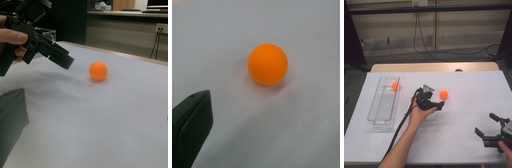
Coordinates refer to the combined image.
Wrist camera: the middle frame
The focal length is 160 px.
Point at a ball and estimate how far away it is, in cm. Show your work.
Location: (267, 65)
Edge pixels: (268, 44), (268, 86)
Apparent size = 86 - 44 = 42 px
Actual size ≈ 3.9 cm
Depth = focal length · actual size / apparent size = 160 · 3.9 / 42 = 14.9 cm
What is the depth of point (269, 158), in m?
0.126
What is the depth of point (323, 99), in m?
0.166
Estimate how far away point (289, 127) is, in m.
0.143
